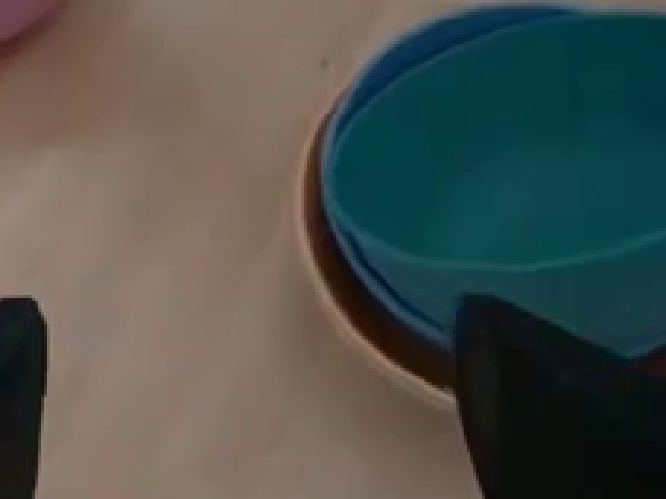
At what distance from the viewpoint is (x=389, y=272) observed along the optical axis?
0.318 meters

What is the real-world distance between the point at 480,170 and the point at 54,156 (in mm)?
216

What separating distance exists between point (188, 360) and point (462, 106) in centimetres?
16.0

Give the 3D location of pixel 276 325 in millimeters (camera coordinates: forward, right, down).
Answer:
(423, -27, 33)

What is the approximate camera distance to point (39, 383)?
9.9 cm

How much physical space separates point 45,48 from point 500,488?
1.481ft

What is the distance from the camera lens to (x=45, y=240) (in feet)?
1.456

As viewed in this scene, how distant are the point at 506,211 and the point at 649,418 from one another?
29.8 centimetres

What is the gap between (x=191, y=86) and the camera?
18.92 inches

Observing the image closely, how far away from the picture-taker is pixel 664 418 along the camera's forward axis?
0.081m

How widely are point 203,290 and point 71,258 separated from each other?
0.219 ft

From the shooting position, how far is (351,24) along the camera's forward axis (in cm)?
49.3

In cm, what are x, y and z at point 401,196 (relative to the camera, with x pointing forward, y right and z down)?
(36.6, 2.4, -2.0)

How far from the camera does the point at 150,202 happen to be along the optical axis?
45.1 centimetres

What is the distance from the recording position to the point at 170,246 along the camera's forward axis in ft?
1.448

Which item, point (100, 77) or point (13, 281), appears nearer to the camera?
point (13, 281)

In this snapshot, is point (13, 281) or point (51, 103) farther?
point (51, 103)

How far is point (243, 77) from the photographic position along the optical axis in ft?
1.579

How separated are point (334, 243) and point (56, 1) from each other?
21.7cm

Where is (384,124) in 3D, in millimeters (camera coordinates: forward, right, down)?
(361, 17, -47)
